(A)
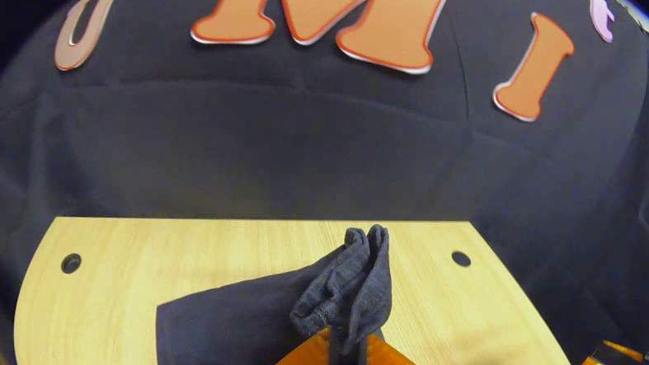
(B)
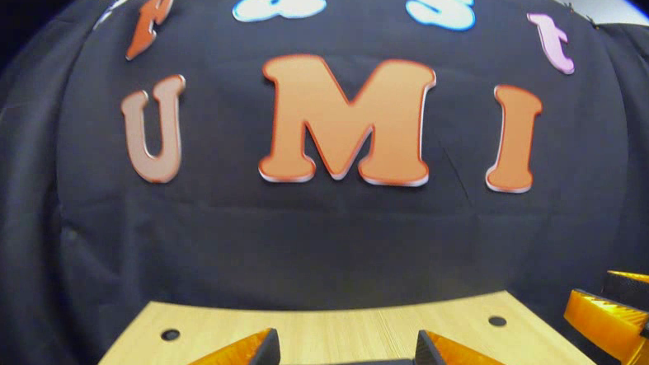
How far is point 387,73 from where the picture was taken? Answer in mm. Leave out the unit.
394
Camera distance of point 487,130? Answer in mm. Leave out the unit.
380
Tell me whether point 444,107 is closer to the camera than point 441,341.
No
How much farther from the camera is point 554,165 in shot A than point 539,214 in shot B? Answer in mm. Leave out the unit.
193
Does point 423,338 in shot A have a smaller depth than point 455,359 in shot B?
No
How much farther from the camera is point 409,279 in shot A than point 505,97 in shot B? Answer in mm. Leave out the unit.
128
